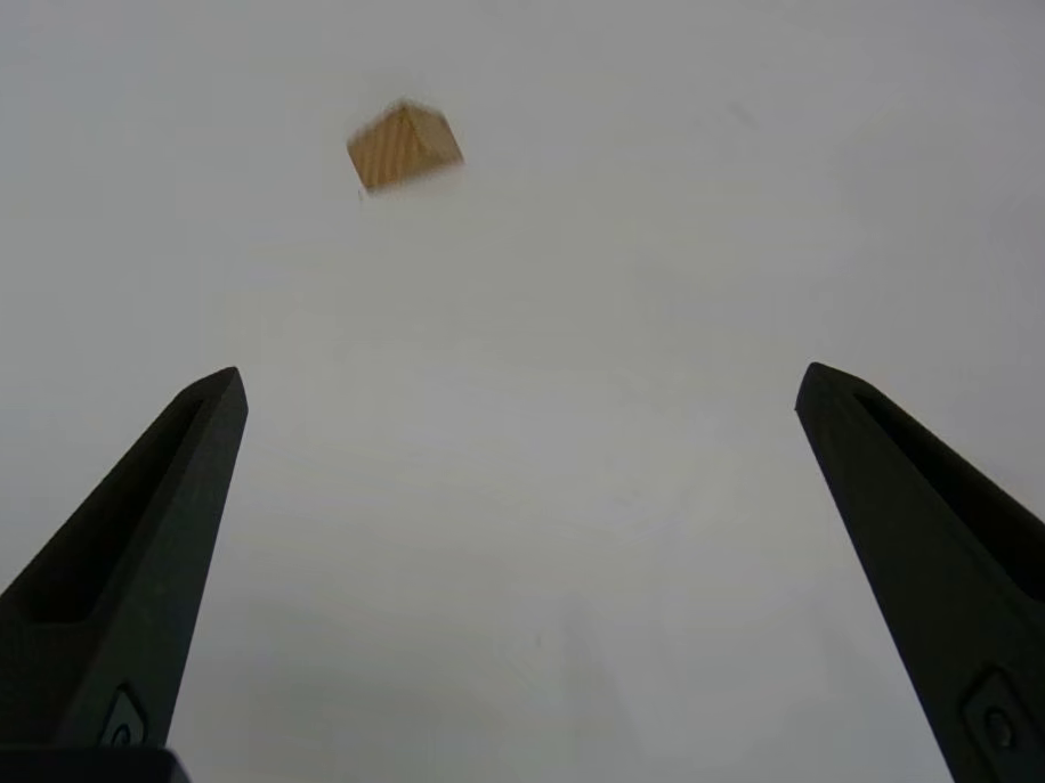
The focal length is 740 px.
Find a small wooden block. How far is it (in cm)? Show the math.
Position in the image: (404, 146)
Edges: (352, 158), (448, 126)
Size in pixels = sqrt((448 - 352)^2 + (158 - 126)^2) = 101 px
Physical size: about 4.5 cm
Depth = focal length * physical size / size in pixels = 740 * 4.5 / 101 = 33.0 cm
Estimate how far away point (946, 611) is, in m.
0.087
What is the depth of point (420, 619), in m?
0.307
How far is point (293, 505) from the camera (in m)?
0.302
